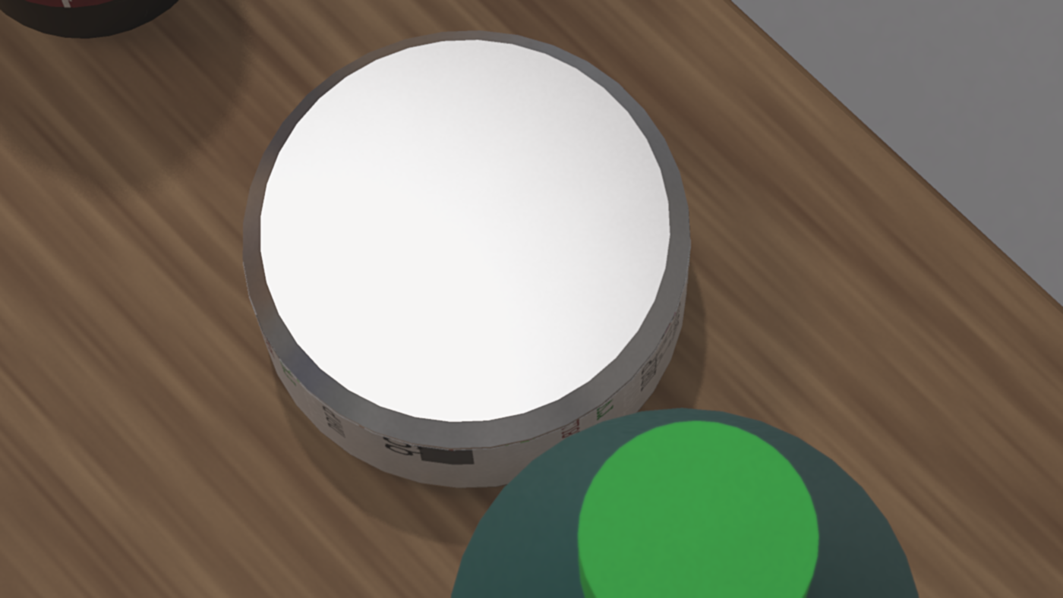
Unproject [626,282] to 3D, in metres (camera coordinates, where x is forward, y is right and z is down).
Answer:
(0.510, 0.018, -0.003)

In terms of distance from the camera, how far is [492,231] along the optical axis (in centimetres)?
51.4

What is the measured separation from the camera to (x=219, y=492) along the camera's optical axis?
53.4 centimetres

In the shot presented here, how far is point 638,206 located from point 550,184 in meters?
0.017

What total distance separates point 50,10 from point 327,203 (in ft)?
0.270

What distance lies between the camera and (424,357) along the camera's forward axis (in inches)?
19.92

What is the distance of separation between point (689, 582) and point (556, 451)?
6.4cm

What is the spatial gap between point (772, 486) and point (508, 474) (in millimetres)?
183

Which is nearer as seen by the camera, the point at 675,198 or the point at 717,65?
the point at 675,198

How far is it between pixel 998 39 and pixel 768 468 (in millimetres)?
1128

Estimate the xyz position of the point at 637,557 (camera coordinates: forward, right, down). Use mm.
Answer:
(341, 13, 32)

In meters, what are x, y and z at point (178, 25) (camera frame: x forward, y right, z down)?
(0.569, -0.073, -0.057)

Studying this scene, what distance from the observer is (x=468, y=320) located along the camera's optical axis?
1.667ft

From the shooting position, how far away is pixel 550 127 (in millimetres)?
521

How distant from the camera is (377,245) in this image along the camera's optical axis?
0.514 metres

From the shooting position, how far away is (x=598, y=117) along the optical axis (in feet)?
1.711

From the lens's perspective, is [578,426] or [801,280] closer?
[578,426]

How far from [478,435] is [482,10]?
10.8 centimetres

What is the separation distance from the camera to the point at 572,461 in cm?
39.2

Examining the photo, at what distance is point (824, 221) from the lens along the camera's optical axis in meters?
0.551

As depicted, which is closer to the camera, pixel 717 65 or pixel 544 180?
pixel 544 180
